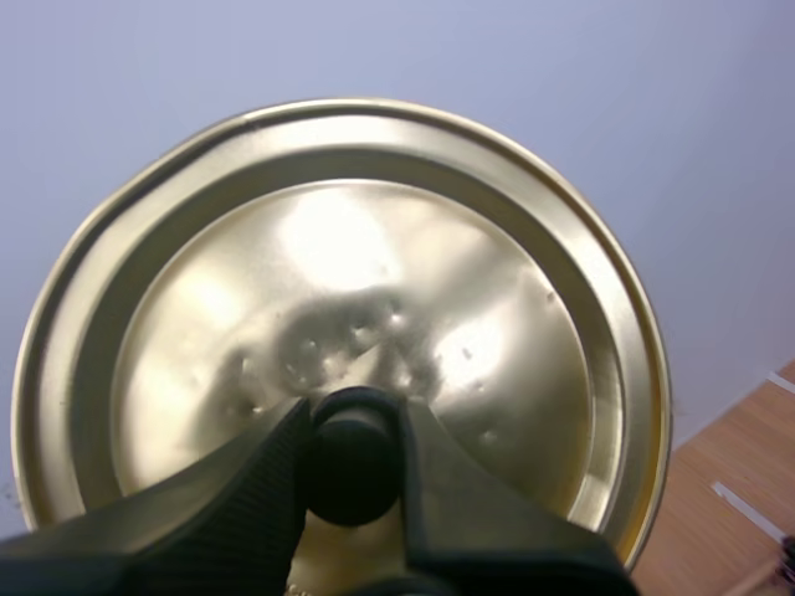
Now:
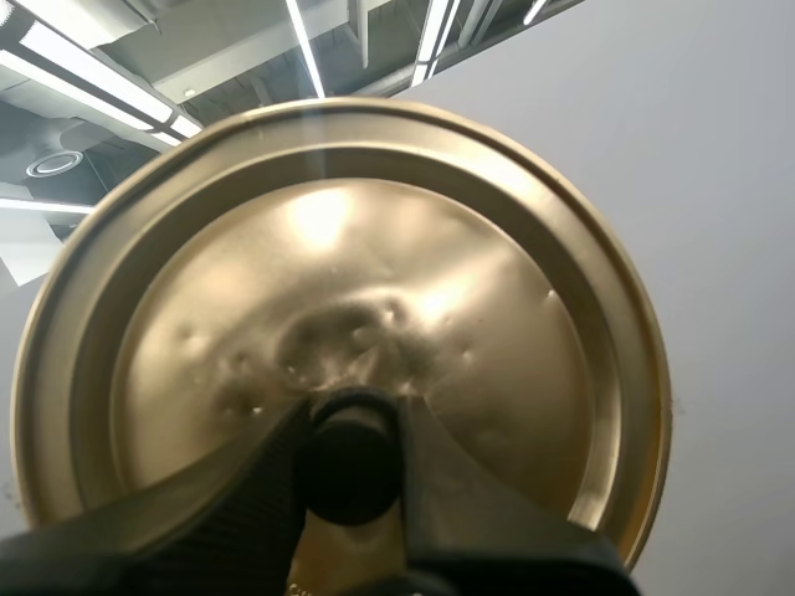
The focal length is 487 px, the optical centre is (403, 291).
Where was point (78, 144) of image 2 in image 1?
out of view
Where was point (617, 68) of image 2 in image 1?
out of view
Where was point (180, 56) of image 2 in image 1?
out of view
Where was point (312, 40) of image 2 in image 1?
out of view
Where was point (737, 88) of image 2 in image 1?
out of view
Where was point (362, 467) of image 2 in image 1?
moved
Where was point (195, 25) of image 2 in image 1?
out of view
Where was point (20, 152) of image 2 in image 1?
out of view
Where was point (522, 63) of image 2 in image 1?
out of view
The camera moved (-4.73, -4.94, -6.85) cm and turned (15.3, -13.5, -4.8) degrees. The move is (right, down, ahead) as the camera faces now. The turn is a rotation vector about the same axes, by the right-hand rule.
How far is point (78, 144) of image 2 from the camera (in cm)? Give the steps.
Match in image 1: out of view, so can't triangulate
Depth by eye ≈ 194.4 cm
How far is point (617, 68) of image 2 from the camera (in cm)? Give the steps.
Match in image 1: out of view, so can't triangulate
Depth by eye ≈ 37.7 cm
